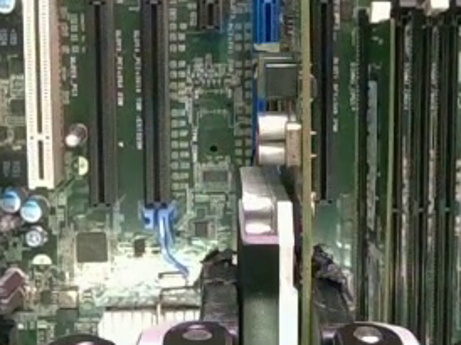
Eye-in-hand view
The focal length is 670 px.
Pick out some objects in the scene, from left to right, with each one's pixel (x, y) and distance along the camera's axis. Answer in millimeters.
blue cable: [164, 226], 244 mm
black pcie slot: [362, 170], 252 mm

